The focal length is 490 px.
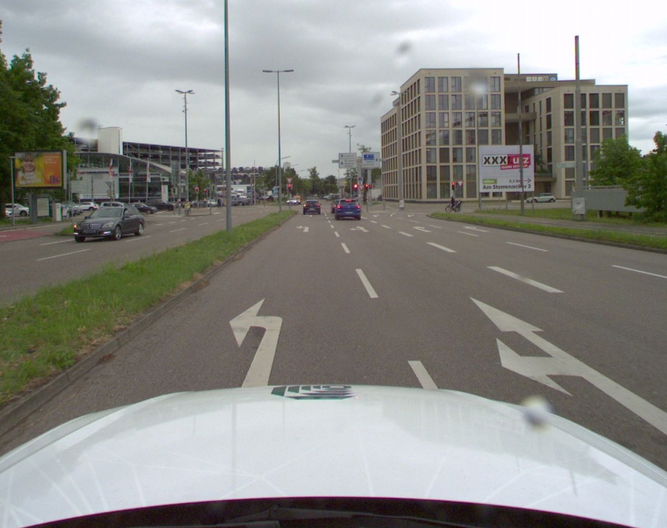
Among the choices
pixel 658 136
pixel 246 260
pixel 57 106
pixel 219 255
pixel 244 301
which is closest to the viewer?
pixel 244 301

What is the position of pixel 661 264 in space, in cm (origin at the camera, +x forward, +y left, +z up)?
(1149, -728, 6)

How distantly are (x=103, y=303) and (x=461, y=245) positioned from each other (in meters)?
11.8

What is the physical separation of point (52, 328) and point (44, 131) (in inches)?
1724

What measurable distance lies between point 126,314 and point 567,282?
7.28m

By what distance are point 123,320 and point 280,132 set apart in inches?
1435

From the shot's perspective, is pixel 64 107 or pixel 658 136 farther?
pixel 64 107

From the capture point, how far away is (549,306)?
7.10m

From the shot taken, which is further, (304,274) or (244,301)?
(304,274)

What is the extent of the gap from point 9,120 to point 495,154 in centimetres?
4050

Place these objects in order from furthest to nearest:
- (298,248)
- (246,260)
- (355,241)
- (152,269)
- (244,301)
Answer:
(355,241), (298,248), (246,260), (152,269), (244,301)

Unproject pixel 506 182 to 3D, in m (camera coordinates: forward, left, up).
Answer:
(45.52, -15.74, 7.52)

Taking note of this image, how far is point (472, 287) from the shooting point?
852cm

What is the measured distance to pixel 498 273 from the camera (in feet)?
32.9

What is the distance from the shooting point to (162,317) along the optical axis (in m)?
6.42

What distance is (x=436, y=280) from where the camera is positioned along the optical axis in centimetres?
911

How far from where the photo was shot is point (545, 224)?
24.6 m

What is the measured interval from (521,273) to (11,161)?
131 feet

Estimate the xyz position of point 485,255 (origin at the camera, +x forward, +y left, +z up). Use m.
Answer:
(13.01, -3.87, 0.27)

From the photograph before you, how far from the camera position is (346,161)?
55832mm

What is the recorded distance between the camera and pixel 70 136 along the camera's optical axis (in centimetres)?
4887

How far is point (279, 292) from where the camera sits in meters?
8.07

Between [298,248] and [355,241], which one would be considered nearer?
[298,248]
